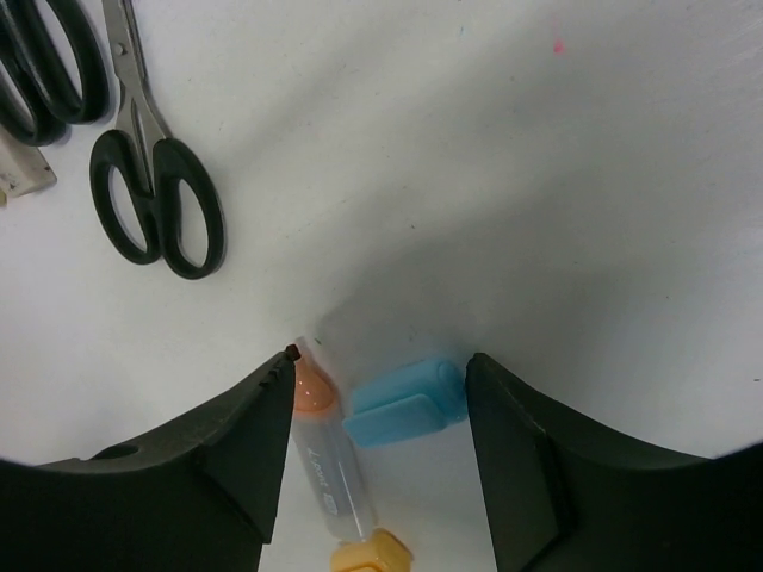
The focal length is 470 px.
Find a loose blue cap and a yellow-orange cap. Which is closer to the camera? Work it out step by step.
Loose blue cap: pixel (405, 404), depth ≈ 14.7 cm
Yellow-orange cap: pixel (371, 555), depth ≈ 20.6 cm
Depths: 14.7 < 20.6
Closer to the camera: loose blue cap
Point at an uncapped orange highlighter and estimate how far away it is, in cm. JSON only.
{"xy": [323, 434], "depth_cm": 18.0}
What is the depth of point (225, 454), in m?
0.082
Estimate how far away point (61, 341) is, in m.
0.255
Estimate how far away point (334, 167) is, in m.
0.135
